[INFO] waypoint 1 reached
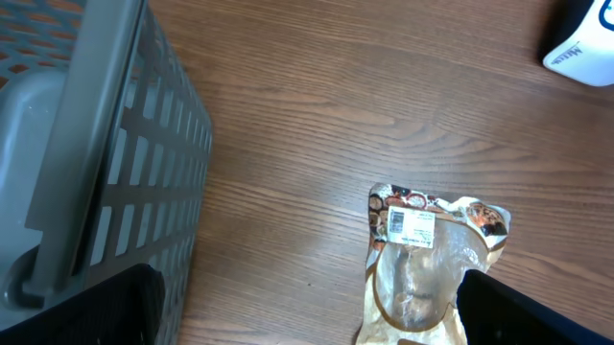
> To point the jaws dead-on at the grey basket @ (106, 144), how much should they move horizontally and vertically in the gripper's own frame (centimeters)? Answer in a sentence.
Aligning the claw with the grey basket @ (106, 144) in the gripper's own frame takes 6.8 cm to the left and 3.5 cm up.
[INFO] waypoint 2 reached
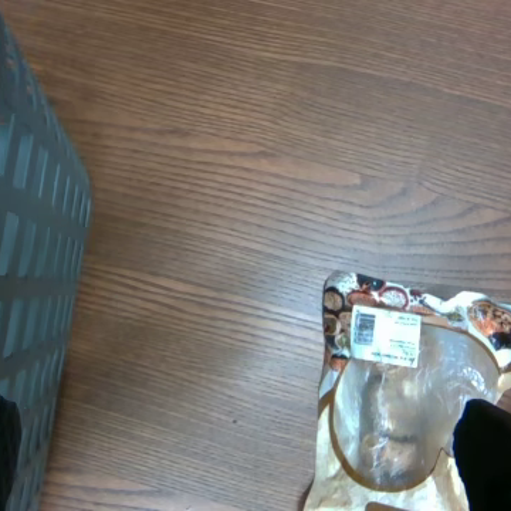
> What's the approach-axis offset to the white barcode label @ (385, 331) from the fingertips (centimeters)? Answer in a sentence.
The fingertips would come level with the white barcode label @ (385, 331) after a forward move of 20.9 cm.
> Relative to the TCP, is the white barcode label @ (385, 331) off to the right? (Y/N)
Y
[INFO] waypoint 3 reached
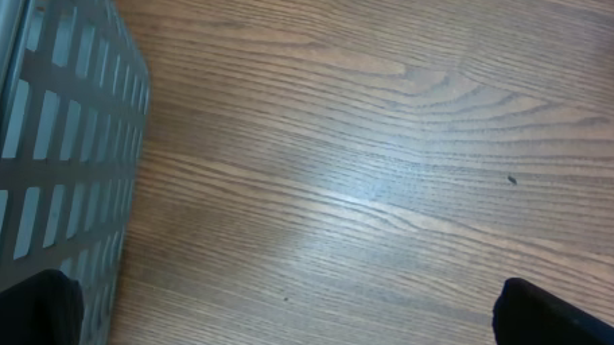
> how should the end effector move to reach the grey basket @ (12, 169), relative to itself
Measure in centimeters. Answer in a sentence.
The displacement from the fingertips to the grey basket @ (12, 169) in the end-effector frame is 8.3 cm to the left, 0.6 cm up and 4.6 cm forward.
